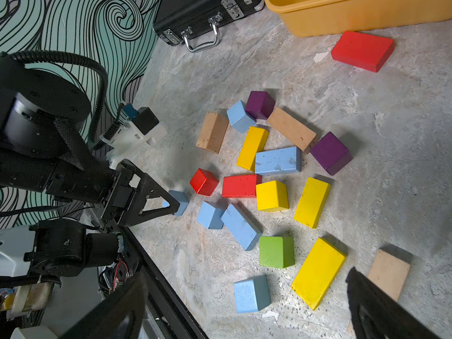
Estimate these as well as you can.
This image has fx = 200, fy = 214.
If the purple cube @ (329, 151) and the yellow bar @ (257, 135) swapped places, which way would the purple cube @ (329, 151) have to move across the image, left or right?
Left
Rejecting the object shown lower in the frame, which of the yellow bar or the green cube @ (277, 247) would be chosen?
The yellow bar
Is the yellow bar's pixel column index in the image higher than the purple cube @ (329, 151)'s?
No
